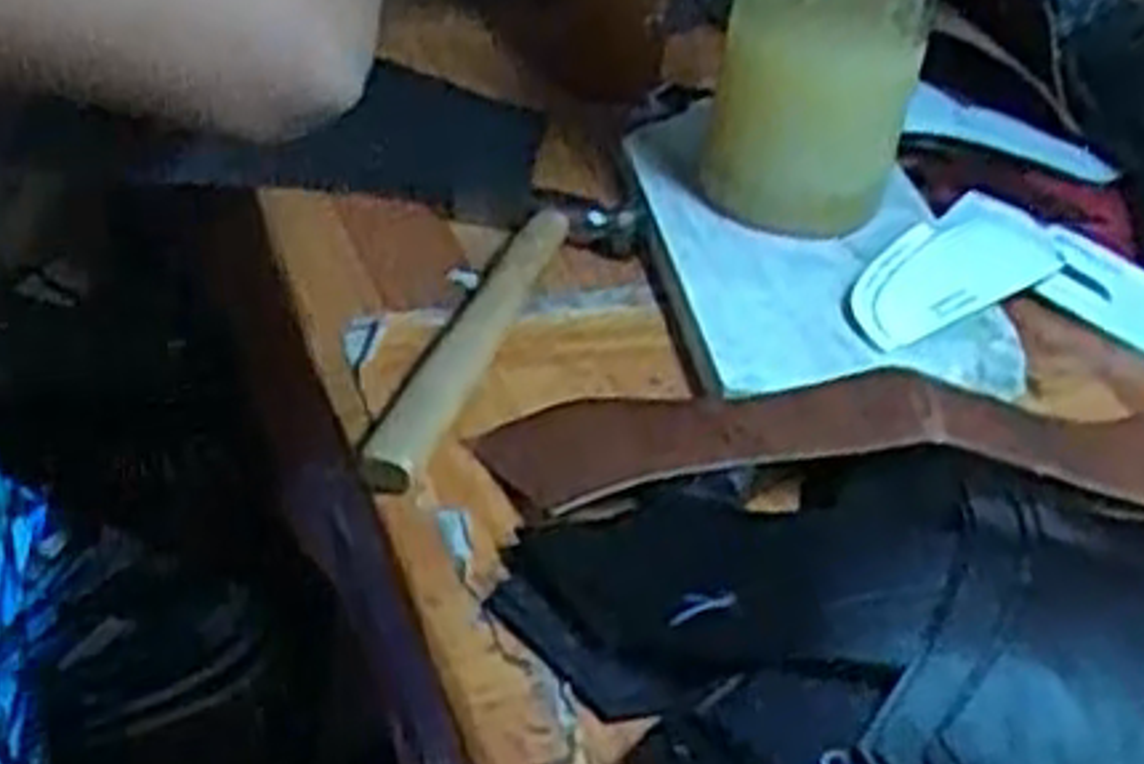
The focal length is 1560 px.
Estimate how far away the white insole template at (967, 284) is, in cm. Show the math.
Edges: (856, 325), (1040, 238)
Physical size ~ 9.6 cm
Apparent size = sqrt((1040 - 856)**2 + (325 - 238)**2) = 204 px
Depth = focal length * physical size / apparent size = 1560 * 9.6 / 204 = 73.4 cm
